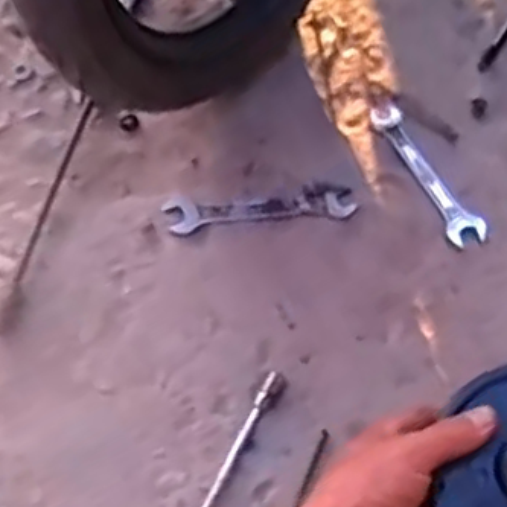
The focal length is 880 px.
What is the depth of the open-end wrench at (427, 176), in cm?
76.0
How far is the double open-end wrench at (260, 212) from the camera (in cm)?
74.5
